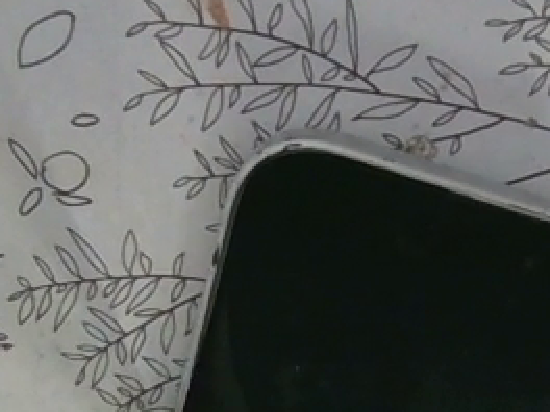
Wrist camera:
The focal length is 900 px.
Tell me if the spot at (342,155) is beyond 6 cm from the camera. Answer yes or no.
Yes
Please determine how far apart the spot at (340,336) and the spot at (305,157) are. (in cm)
2.7
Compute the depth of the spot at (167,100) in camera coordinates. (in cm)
13.4
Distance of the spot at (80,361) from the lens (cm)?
15.0
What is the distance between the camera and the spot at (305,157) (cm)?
12.7
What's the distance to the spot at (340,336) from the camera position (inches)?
5.2
